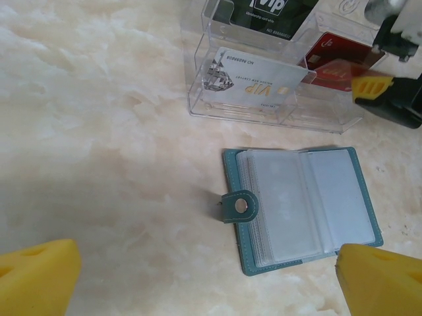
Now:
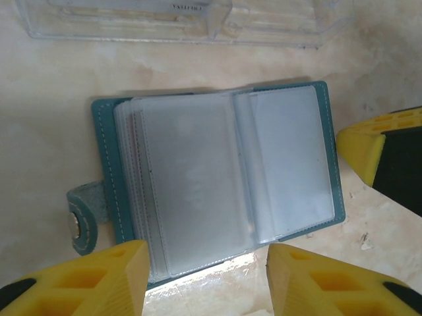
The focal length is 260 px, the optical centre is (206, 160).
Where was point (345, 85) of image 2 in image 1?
[362, 154]
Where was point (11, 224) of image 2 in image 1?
[182, 216]
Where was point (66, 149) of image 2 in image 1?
[209, 176]
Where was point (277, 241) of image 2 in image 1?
[337, 253]
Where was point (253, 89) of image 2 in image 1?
[308, 150]
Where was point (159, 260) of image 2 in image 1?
[266, 250]
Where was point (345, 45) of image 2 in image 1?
[358, 129]
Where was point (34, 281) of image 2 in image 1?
on the gripper
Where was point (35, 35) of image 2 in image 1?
[195, 115]
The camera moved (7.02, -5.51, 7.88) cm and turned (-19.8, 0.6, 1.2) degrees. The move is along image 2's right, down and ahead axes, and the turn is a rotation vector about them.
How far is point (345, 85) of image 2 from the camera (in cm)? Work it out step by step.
Match in image 1: (362, 154)
Lens distortion: small
Without the rotation = (362, 154) rotated by (19.8, -0.6, -1.2) degrees = (368, 56)
Shift in y = 56 − 85 = -29 px
Pixels from centre = 56 − 160 = -104 px
Depth = (focal length × move down − pixels from centre × move ahead) / shift = (260 × (-5.51) − (-104) × 7.88) / (-29) = (-1432.6 − (-819.52)) / (-29) = -613.08 / (-29) = 21.1 cm
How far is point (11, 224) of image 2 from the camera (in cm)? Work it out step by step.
Match in image 1: (182, 216)
Lens distortion: small
Without the rotation = (182, 216) rotated by (19.8, -0.6, -1.2) degrees = (180, 126)
Shift in x = 180 − 11 = 169 px
Pixels from centre = 180 − 206 = -26 px
Depth = (focal length × move right − pixels from centre × move ahead) / shift = (260 × 7.02 − (-26) × 7.88) / 169 = (1825.2 − (-204.88)) / 169 = 2030.08 / 169 = 12.0 cm
